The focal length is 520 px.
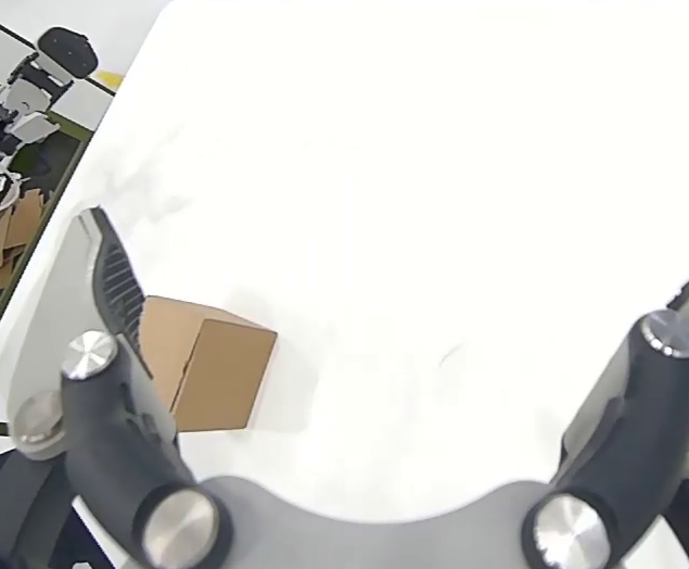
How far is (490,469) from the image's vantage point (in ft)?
1.125

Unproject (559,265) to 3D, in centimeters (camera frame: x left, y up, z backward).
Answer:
(-14.1, 1.2, -33.7)

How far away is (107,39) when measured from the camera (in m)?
2.235

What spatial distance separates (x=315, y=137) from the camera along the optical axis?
0.501 metres

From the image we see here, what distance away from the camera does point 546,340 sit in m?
0.335

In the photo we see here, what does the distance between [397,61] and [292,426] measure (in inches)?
12.98

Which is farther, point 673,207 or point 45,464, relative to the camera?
point 673,207

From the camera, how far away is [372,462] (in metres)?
0.396

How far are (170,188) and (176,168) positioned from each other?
0.024m

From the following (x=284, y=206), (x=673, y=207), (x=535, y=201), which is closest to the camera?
(x=673, y=207)

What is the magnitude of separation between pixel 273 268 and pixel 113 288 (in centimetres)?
39.2

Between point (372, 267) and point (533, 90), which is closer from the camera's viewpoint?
point (533, 90)

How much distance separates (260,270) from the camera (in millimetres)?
507

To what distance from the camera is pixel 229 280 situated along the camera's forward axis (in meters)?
0.529

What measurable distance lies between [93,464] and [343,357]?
1.173 ft

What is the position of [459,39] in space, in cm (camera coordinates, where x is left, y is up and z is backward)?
(-9.7, 21.4, -41.9)

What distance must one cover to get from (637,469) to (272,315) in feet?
1.415

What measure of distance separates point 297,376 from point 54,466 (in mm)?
366

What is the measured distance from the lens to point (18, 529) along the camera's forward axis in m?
0.085

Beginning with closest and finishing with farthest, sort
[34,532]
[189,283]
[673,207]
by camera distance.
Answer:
[34,532], [673,207], [189,283]

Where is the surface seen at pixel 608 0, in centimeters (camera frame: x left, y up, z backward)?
(-19.9, 21.3, -34.0)

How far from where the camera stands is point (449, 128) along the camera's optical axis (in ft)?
1.346
